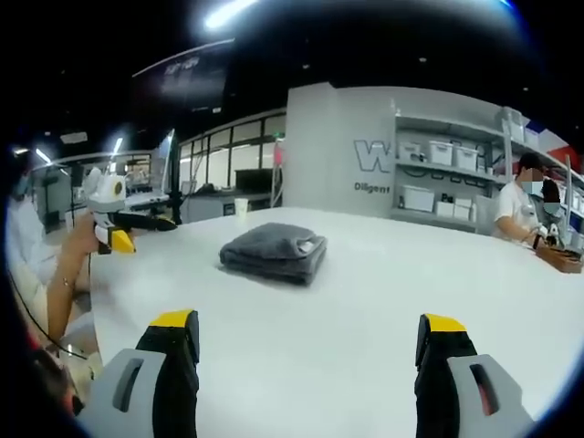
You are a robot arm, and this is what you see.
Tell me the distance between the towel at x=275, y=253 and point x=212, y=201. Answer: about 7.6 ft
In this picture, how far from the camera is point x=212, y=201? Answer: about 7.6 ft
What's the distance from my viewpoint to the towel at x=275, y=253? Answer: about 1.0 ft
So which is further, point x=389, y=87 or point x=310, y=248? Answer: point x=389, y=87
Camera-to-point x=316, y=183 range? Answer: about 9.5 ft
